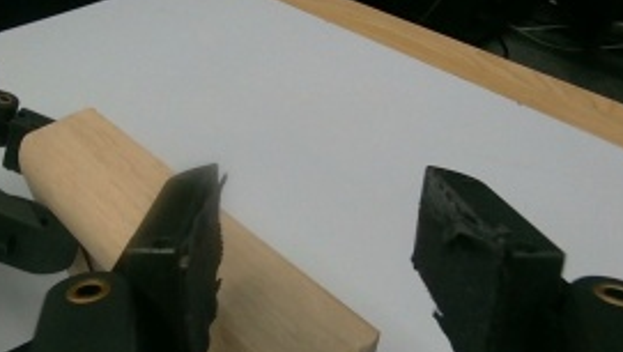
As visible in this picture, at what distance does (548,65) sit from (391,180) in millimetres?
1520

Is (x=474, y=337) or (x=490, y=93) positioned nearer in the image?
(x=474, y=337)

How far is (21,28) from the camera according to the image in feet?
1.511

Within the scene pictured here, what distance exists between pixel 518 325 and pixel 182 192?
58 mm

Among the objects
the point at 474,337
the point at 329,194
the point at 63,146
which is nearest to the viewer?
the point at 474,337

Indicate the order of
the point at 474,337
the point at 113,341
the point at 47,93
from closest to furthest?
the point at 113,341 → the point at 474,337 → the point at 47,93

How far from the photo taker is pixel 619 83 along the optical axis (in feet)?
5.163

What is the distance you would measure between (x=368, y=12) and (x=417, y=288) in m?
0.379

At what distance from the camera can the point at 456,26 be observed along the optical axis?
153.1 cm

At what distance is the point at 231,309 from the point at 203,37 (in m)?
0.392

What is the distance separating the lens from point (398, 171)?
331mm

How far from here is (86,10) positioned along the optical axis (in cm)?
49.8

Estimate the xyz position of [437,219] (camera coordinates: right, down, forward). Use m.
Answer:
(0.023, 0.008, 0.093)

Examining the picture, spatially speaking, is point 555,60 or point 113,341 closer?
point 113,341

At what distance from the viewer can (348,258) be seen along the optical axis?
273 millimetres

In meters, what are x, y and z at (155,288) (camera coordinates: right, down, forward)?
(-0.023, 0.016, 0.070)

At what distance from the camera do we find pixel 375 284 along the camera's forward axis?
0.261m

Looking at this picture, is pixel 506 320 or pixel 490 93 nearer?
pixel 506 320

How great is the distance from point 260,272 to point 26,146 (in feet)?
0.289

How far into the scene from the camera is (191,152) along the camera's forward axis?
333 mm

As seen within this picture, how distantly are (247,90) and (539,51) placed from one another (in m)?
1.564

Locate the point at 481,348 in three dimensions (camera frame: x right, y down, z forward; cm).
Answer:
(2.5, 2.6, 7.7)

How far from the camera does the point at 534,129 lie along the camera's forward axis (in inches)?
14.62
